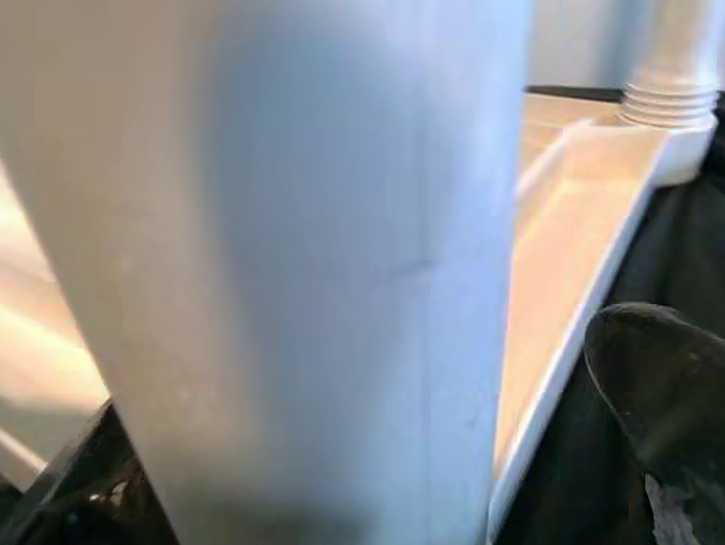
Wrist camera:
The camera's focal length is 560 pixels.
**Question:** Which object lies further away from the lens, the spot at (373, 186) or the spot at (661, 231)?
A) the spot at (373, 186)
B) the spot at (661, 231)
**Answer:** B) the spot at (661, 231)

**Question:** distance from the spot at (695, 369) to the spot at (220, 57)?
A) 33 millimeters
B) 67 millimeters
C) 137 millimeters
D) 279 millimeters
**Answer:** B) 67 millimeters

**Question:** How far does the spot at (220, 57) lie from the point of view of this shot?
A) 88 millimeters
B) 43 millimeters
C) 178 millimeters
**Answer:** B) 43 millimeters

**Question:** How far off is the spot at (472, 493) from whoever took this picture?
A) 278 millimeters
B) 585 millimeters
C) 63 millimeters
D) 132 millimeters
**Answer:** C) 63 millimeters

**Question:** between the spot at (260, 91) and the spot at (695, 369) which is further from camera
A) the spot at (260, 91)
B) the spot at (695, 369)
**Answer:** B) the spot at (695, 369)

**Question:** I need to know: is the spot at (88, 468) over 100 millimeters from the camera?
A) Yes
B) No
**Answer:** B) No

